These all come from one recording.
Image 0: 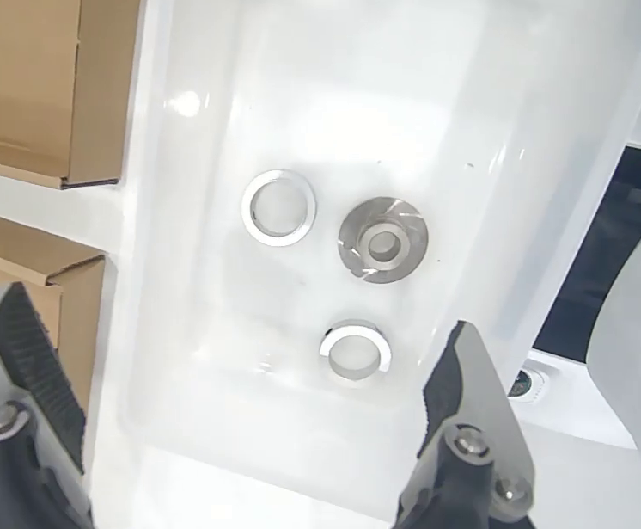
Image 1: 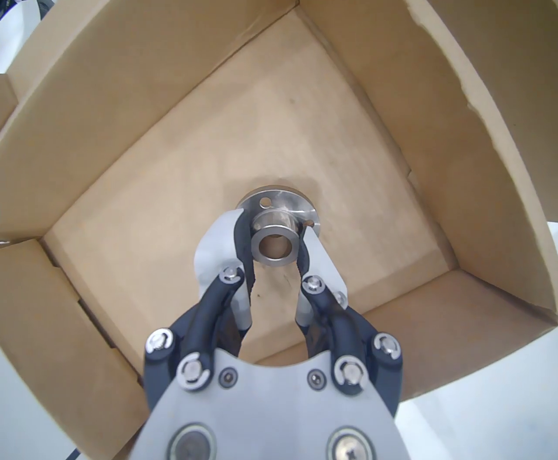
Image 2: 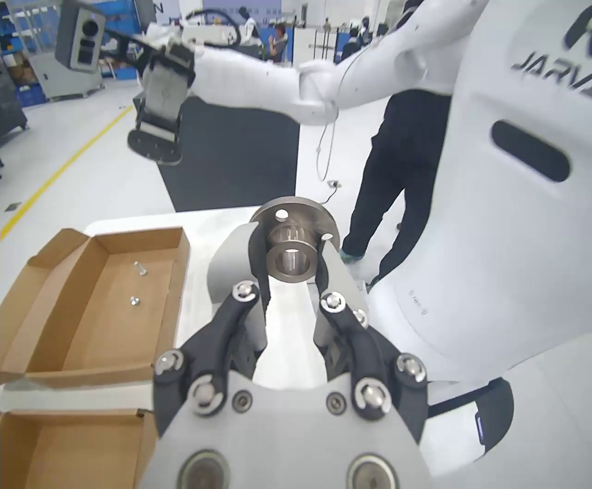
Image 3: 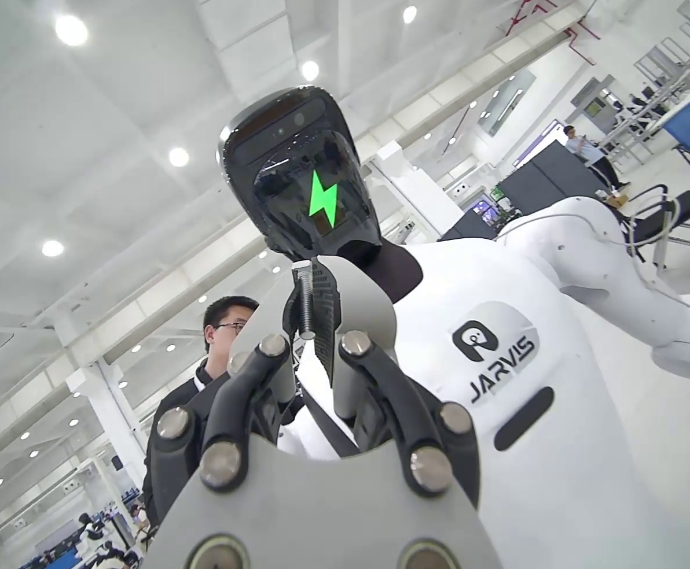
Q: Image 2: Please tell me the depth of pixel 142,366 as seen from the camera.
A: about 32.0 cm
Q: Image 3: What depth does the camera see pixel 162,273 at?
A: about 475.7 cm
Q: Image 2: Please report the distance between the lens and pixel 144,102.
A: about 25.5 cm
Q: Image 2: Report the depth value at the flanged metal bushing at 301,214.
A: about 12.5 cm
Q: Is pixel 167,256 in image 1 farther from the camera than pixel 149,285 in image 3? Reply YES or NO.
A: NO
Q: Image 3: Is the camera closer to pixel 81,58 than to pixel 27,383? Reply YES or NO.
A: YES
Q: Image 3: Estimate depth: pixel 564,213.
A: about 34.2 cm
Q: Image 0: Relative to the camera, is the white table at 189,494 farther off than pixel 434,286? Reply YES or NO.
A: YES
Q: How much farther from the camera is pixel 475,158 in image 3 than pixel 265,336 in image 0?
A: 606.9 cm
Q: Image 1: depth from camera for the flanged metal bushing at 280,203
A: about 12.0 cm
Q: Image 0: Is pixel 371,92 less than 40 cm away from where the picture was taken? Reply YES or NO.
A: YES
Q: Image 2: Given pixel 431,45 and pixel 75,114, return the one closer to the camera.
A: pixel 431,45
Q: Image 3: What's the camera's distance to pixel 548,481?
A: about 23.3 cm
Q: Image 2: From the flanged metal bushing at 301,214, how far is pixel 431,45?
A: about 36.0 cm
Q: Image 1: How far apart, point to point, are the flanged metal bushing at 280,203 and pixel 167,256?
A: about 10.9 cm
